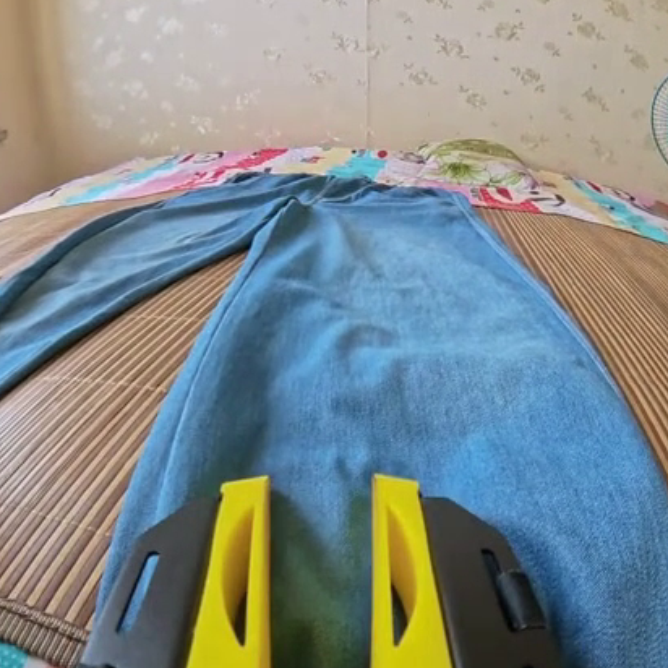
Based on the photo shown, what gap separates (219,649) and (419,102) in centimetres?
151.6

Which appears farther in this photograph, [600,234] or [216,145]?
[216,145]

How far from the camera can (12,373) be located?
0.236m

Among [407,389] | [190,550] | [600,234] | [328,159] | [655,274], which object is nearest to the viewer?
[190,550]

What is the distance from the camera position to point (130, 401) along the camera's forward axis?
212mm

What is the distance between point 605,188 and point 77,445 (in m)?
1.443

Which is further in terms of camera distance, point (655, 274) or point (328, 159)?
point (328, 159)

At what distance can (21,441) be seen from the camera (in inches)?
7.20

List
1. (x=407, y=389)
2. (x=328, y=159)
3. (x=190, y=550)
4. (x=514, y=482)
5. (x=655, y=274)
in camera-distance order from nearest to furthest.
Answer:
(x=190, y=550)
(x=514, y=482)
(x=407, y=389)
(x=655, y=274)
(x=328, y=159)

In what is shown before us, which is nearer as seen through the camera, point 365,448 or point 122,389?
point 365,448

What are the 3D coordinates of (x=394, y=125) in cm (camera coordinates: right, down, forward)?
(18.1, -64.6, 138.1)

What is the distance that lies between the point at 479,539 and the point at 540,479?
6.5 cm

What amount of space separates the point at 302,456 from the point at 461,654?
10.6cm

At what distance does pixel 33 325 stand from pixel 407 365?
0.264 metres

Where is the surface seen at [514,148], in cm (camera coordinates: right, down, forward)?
(52.7, -58.9, 132.5)

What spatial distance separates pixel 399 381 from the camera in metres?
0.208

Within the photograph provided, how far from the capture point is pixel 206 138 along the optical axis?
4.954 ft

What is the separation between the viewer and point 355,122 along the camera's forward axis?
1.401 meters

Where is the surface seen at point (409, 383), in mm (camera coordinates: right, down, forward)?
(34, 22, 207)

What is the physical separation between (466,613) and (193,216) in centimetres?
57.9

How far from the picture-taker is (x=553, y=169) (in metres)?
1.317

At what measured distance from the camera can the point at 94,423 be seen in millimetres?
195

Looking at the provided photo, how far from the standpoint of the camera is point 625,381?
0.247m
